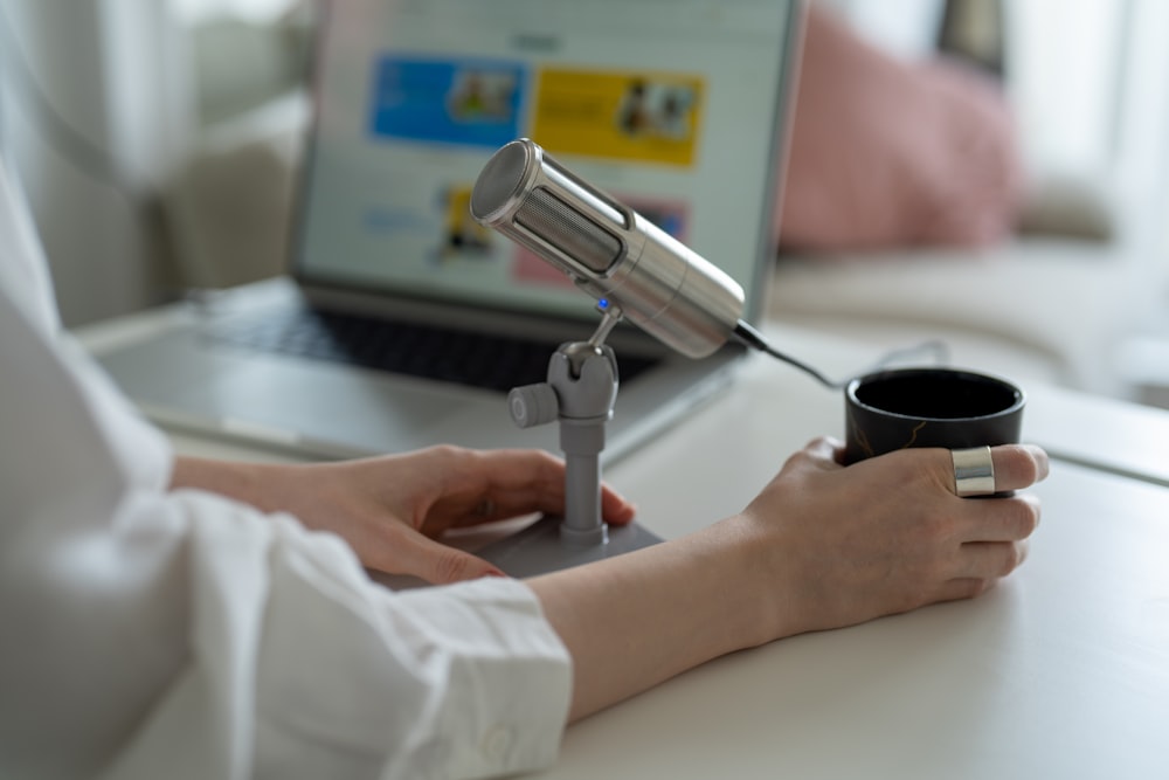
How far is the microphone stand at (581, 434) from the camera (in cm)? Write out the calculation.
Opposite edges: (605, 304), (605, 558)
Physical size across the line of sight ≈ 13.1 cm
Apparent size = 558 − 304 = 254 px
Focal length ≈ 1150 px
Distance from the camera = focal length × physical size / apparent size = 1150 × 13.1 / 254 = 59.3 cm
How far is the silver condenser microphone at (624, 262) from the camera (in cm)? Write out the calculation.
Opposite edges: (482, 168), (734, 333)
Physical size across the line of sight ≈ 14.3 cm
Apparent size = √((734 − 482)² + (333 − 168)²) = 301 px
Distance from the camera = focal length × physical size / apparent size = 1150 × 14.3 / 301 = 54.6 cm
